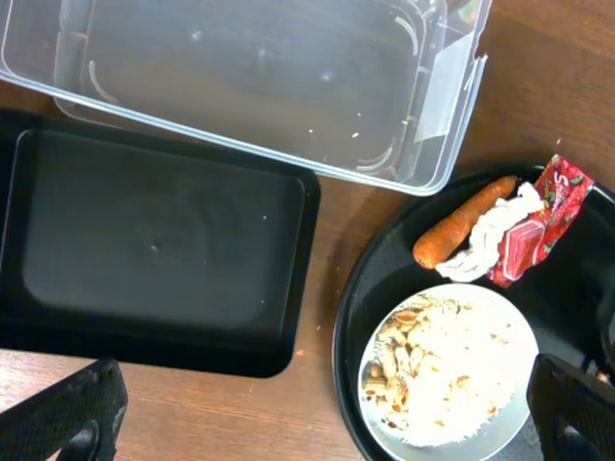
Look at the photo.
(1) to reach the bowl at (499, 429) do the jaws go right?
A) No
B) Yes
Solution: B) Yes
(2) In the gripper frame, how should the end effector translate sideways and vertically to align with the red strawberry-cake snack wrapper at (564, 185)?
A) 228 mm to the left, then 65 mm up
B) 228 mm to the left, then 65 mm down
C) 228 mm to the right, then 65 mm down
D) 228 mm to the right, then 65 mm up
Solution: C) 228 mm to the right, then 65 mm down
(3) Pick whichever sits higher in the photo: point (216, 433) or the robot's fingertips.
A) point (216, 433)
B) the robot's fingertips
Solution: B) the robot's fingertips
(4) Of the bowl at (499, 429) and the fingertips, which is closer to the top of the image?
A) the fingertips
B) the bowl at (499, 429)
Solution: A) the fingertips
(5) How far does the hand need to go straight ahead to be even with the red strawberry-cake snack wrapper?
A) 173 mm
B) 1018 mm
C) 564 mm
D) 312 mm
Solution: D) 312 mm
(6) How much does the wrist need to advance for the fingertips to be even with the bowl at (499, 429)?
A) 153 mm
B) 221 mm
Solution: B) 221 mm
